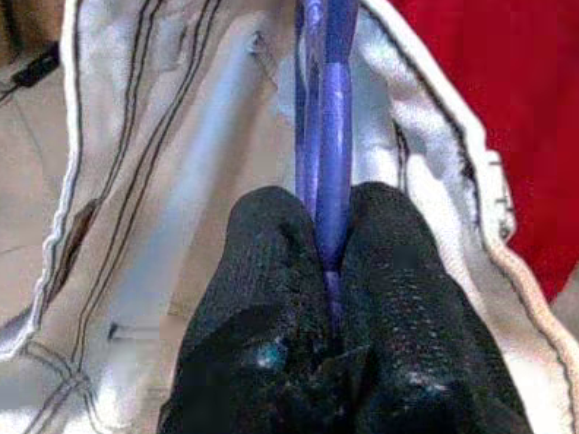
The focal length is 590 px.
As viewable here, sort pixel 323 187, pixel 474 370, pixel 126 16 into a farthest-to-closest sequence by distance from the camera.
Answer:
pixel 126 16 > pixel 323 187 > pixel 474 370

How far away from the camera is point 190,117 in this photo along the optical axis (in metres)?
0.167

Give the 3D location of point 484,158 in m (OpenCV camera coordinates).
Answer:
(0.033, -0.010, 0.101)

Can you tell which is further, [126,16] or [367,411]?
[126,16]

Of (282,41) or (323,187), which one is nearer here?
(323,187)

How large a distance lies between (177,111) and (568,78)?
0.370 metres

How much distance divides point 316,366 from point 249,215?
25 mm

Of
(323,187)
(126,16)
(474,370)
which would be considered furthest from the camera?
(126,16)

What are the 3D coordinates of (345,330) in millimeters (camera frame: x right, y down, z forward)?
(6, 13, 70)

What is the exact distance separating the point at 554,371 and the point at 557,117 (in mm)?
413

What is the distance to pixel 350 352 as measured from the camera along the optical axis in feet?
0.215

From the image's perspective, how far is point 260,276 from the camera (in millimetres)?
69

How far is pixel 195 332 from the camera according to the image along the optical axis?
0.066 m

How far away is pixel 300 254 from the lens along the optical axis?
74mm

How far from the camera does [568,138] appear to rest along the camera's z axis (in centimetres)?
46.8

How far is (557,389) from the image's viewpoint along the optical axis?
0.092m

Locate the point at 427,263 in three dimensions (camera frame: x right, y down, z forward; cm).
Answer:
(1.7, 0.6, 7.3)

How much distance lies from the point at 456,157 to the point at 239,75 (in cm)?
7.8

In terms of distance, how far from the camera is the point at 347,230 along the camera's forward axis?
0.083m

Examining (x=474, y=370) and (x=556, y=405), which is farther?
(x=556, y=405)

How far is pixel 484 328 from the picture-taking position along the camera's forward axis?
0.225 ft

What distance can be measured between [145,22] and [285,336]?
0.352 feet
